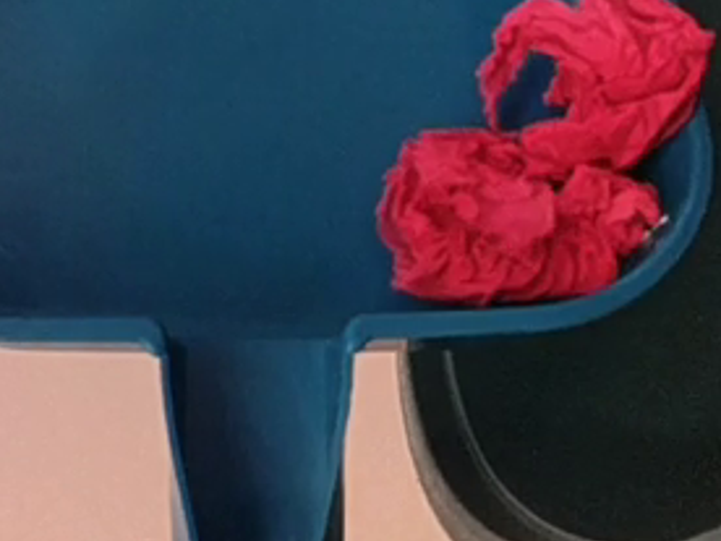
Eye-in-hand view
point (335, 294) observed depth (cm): 13
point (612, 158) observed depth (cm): 12
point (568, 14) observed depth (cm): 13
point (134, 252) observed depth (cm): 12
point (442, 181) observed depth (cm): 12
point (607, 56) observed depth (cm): 12
